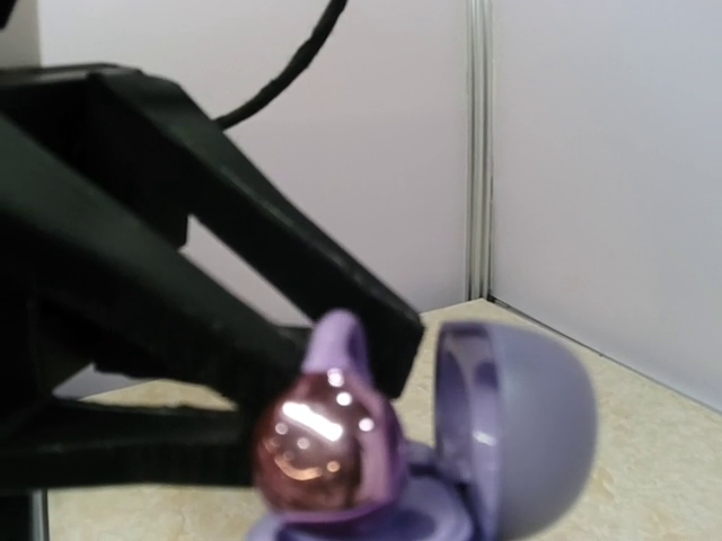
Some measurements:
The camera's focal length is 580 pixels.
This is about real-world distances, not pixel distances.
Pixel column 538, row 21 and pixel column 134, row 18 sit about 56.8 cm from each other.
Pixel column 464, row 259 has a depth from the camera of 102.3 cm.
Measured from the camera, pixel column 133, row 194 is 11.4 cm away.
The nearer to the camera, of pixel column 381, row 310 and pixel column 134, row 18, is pixel column 381, row 310.
The vector from pixel column 133, row 194 to pixel column 718, row 237 has a length of 68.9 cm.
Between pixel column 538, row 21 and pixel column 450, row 177, the one closer to the camera is pixel column 538, row 21.
Relative to the camera, pixel column 718, row 237 sits at a depth of 61.3 cm.
